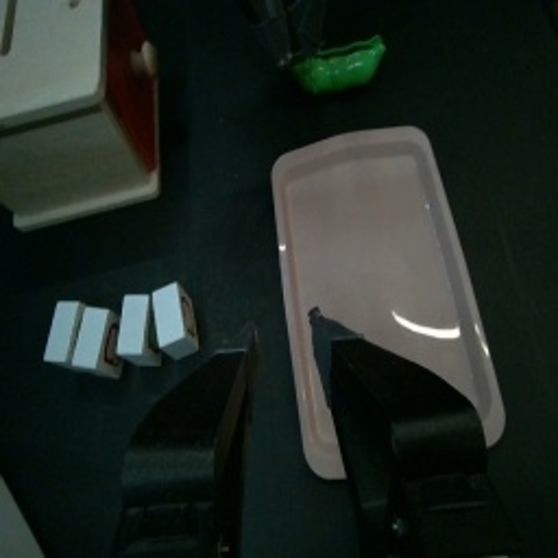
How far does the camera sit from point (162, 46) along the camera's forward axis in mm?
387

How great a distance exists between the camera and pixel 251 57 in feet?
1.206

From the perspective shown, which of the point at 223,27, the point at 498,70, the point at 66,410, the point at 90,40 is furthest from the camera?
the point at 223,27

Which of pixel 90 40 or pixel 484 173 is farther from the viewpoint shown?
pixel 484 173

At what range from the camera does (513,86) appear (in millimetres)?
327

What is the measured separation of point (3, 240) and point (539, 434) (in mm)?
491

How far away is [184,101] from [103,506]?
0.295m

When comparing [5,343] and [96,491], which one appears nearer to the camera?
[96,491]

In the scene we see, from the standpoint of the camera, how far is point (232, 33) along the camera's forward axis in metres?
0.379

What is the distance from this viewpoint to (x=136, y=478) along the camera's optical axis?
0.069 meters

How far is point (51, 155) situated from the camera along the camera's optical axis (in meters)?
0.282

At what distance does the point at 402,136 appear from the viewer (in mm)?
312

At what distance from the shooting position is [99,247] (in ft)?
1.071

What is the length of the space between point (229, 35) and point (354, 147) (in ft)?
0.586

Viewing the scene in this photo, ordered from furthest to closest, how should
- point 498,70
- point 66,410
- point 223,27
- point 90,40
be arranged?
point 223,27 → point 498,70 → point 66,410 → point 90,40

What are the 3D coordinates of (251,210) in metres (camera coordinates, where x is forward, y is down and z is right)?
(0.321, -0.050, -0.026)

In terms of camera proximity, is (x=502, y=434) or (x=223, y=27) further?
(x=223, y=27)

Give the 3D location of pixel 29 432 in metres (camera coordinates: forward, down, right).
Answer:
(0.286, 0.096, -0.212)

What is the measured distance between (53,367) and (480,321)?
36.0cm

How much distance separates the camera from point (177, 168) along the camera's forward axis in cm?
34.1

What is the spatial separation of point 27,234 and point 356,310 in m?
0.326

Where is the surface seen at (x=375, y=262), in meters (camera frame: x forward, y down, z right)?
(0.295, -0.012, 0.083)

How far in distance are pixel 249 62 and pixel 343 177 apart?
0.484 ft
